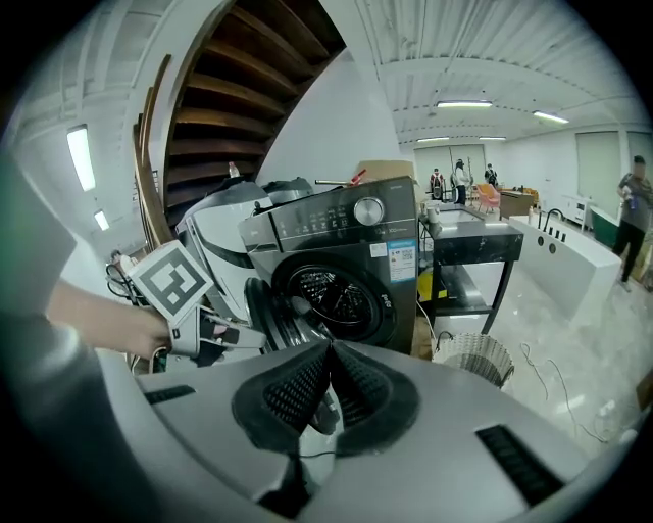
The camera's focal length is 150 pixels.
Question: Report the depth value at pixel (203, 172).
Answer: I'd estimate 1.273 m.

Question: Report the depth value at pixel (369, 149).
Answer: I'd estimate 1.525 m.

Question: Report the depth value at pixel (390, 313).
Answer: I'd estimate 0.456 m.

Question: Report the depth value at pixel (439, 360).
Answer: I'd estimate 0.617 m.

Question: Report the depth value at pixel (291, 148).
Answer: I'd estimate 1.685 m.

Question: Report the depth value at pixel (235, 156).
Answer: I'd estimate 1.502 m.

